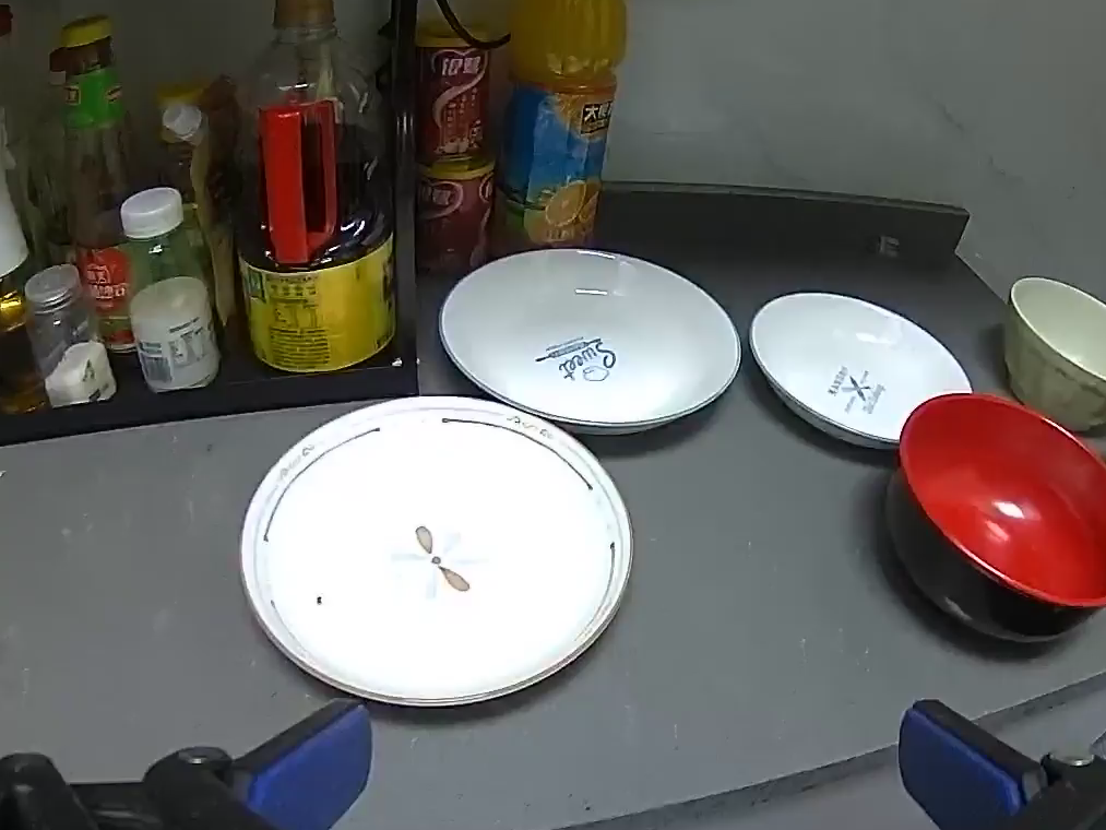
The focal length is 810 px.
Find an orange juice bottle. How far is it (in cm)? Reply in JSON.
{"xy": [570, 23], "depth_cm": 45.2}
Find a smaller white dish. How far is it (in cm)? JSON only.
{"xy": [849, 364], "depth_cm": 58.3}
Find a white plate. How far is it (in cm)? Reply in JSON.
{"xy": [437, 550], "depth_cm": 40.8}
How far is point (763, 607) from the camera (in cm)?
42.3
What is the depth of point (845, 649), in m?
0.41
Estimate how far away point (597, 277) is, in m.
0.57
